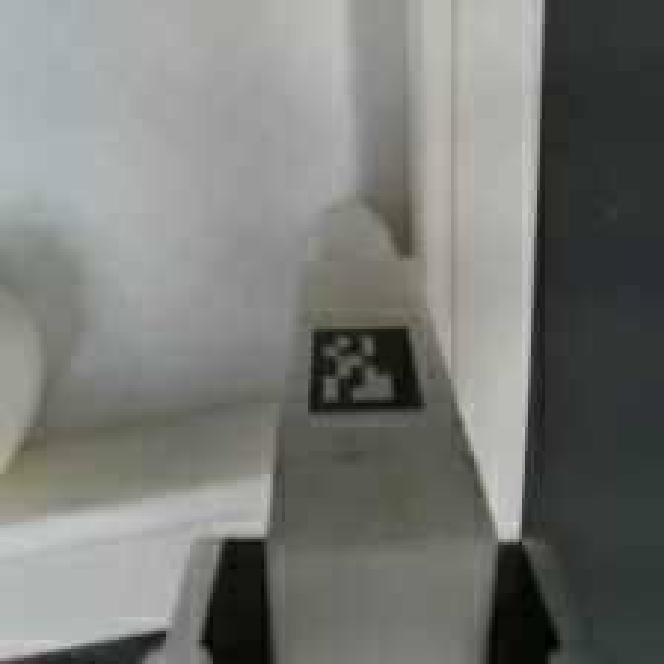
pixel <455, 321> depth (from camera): 5 inches
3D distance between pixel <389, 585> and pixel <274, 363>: 4 inches
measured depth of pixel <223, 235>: 6 inches
